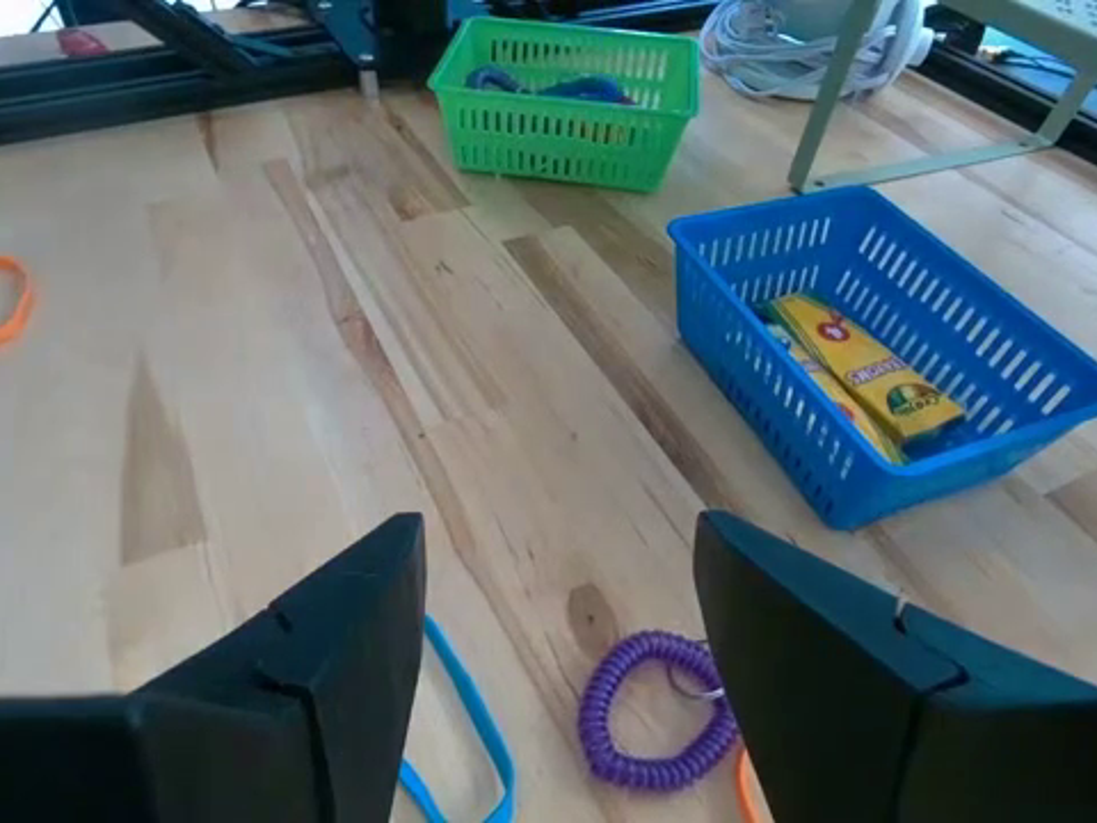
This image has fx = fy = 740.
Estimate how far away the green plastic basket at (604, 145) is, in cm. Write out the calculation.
Physical span ≈ 14.6 cm
Edges: (434, 90), (691, 117)
Span in the image = √((691 - 434)² + (117 - 90)²) = 258 px
Depth = focal length × physical span / span in the image = 740 × 14.6 / 258 = 41.9 cm
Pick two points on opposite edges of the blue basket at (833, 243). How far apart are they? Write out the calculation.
Physical span ≈ 11.7 cm
Edges: (753, 426), (965, 263)
Span in the image = √((965 - 753)² + (426 - 263)²) = 267 px
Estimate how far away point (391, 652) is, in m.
0.082
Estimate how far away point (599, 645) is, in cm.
25.4
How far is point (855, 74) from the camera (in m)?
0.528
